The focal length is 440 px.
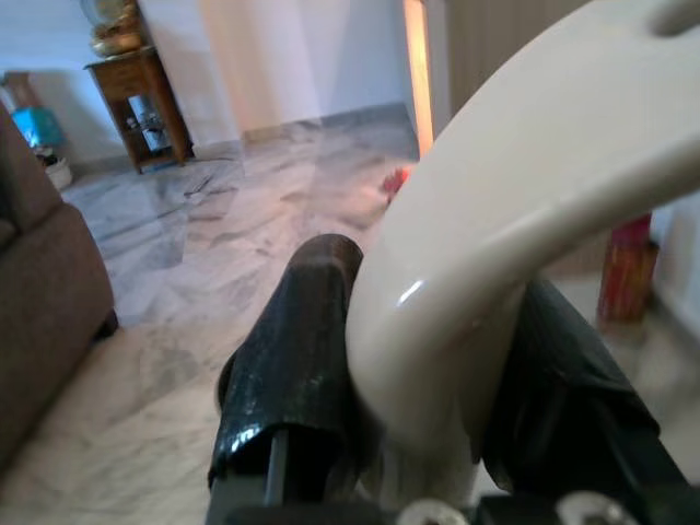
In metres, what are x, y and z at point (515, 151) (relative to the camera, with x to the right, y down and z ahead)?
(0.026, -0.017, 0.070)

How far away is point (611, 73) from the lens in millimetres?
64

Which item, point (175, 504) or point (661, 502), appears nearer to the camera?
point (661, 502)

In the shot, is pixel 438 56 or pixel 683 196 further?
pixel 438 56

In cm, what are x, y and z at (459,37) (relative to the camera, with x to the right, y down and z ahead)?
(22.1, -44.8, 90.8)

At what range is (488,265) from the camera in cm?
6.6

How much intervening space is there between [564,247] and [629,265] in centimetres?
105.1

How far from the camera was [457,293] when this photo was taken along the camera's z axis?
0.067 metres

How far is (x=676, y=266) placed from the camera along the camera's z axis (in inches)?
37.16

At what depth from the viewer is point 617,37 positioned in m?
0.066

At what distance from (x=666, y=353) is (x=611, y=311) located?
0.133 metres

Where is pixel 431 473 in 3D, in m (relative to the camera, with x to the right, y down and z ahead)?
(0.012, 0.033, 0.067)

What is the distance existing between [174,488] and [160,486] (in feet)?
0.115

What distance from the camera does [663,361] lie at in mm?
940

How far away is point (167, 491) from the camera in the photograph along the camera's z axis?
0.911m

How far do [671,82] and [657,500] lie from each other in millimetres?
58

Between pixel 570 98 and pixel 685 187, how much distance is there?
0.068 ft

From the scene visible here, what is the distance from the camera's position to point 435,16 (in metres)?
0.984

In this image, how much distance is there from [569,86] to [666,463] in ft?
0.198

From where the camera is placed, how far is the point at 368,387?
6.1 centimetres

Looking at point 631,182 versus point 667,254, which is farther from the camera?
point 667,254
